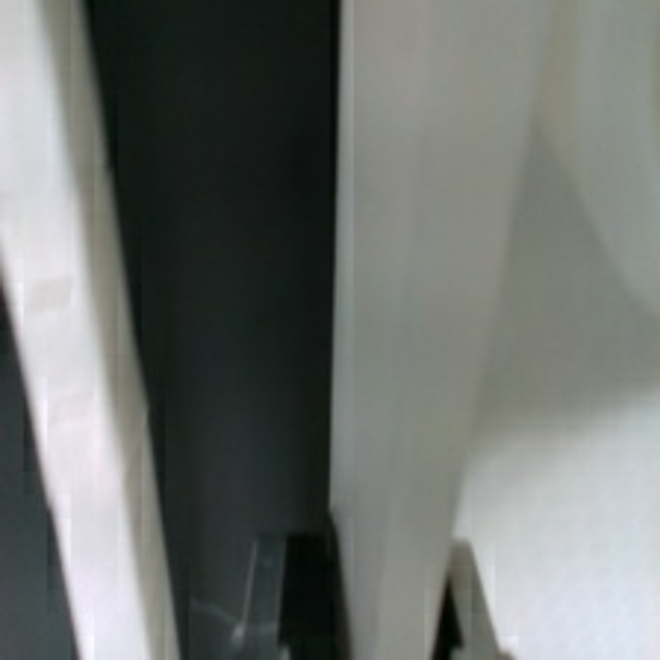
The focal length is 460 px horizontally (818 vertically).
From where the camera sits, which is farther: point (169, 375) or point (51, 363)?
point (169, 375)

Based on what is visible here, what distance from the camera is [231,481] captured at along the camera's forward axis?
0.572ft

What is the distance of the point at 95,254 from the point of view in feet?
0.462

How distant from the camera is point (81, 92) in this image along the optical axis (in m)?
0.140

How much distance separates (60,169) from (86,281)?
1.9 centimetres

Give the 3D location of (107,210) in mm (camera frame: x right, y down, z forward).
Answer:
(-73, -21, 150)

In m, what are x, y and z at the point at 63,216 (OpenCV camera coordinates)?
(-0.076, -0.017, 0.131)

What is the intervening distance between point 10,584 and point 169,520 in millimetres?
60

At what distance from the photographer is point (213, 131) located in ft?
0.504

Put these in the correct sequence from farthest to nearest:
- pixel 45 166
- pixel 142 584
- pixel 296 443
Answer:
1. pixel 296 443
2. pixel 142 584
3. pixel 45 166

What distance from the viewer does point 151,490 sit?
16.6 centimetres

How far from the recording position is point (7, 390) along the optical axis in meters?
0.161

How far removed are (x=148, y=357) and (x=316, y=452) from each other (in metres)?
0.063

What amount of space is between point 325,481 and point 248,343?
51 mm

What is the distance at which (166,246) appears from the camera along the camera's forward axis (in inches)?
6.22

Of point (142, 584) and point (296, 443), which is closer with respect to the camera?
point (142, 584)

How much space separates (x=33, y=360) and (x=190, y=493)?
5.8 cm

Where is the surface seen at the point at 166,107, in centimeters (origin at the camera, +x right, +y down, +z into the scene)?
(-5.4, -4.0, 15.1)

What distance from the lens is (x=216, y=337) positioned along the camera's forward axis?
165 mm

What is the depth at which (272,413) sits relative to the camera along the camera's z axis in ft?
0.563

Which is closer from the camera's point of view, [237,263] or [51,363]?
[51,363]

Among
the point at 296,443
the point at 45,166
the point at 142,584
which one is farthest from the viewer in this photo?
the point at 296,443

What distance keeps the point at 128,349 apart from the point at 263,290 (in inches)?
1.81
